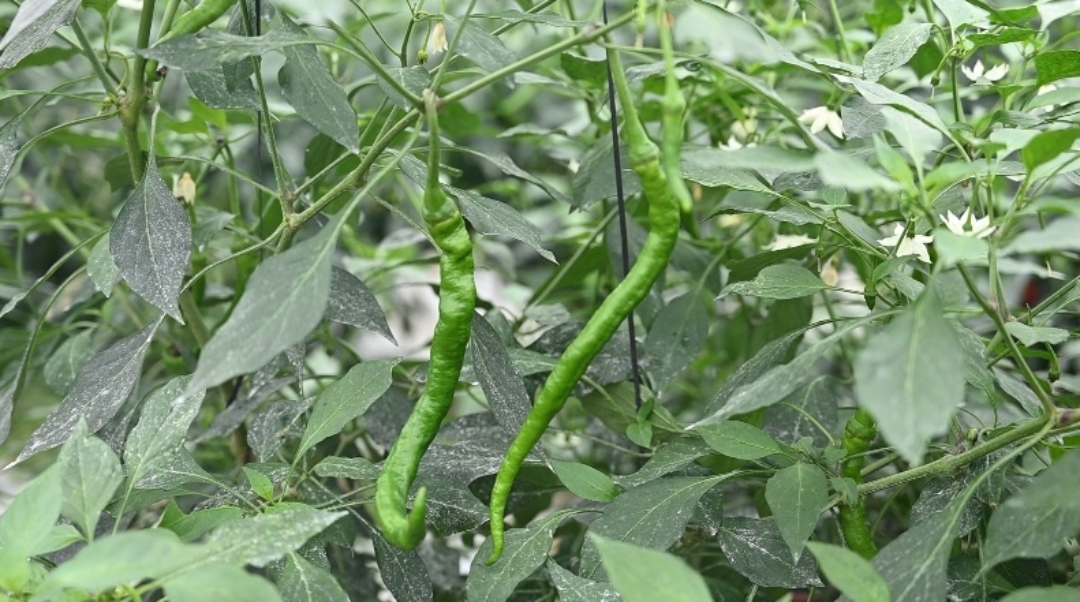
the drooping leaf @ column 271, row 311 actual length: 96 millimetres
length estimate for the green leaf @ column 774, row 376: 98 millimetres
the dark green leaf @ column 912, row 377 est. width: 44 millimetres
